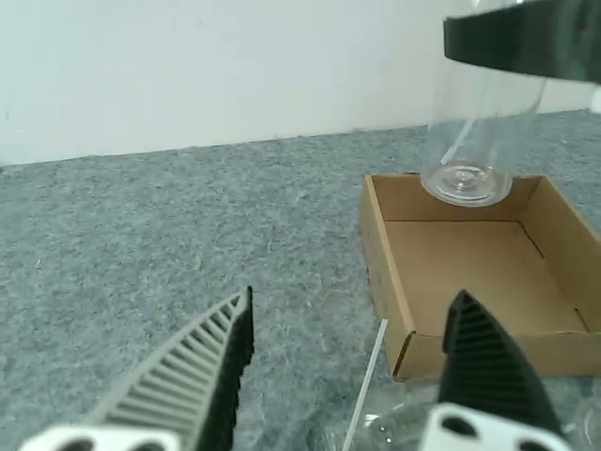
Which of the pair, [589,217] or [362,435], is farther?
[589,217]

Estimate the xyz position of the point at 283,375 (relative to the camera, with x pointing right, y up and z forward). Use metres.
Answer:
(-0.012, -0.105, 0.303)

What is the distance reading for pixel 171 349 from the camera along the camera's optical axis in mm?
97

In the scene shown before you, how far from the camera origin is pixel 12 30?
0.442 meters

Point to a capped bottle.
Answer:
[474, 141]

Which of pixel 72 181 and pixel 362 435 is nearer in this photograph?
pixel 362 435

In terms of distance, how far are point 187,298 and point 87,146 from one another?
29.9 centimetres

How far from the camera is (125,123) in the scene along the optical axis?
53.6 centimetres

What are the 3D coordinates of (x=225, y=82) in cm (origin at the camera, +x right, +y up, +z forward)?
(-9.2, 18.2, 52.9)

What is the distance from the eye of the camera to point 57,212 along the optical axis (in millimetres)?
444

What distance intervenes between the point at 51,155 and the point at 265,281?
353 millimetres

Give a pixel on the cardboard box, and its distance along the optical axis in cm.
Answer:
(469, 269), 39.3 cm

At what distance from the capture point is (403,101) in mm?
598

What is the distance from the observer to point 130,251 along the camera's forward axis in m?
0.403

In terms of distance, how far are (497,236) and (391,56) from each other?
0.897ft

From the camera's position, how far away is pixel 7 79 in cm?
47.4

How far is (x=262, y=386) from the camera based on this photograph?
297 mm

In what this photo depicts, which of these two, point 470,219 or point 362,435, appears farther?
point 470,219

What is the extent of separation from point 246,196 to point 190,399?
0.394 meters
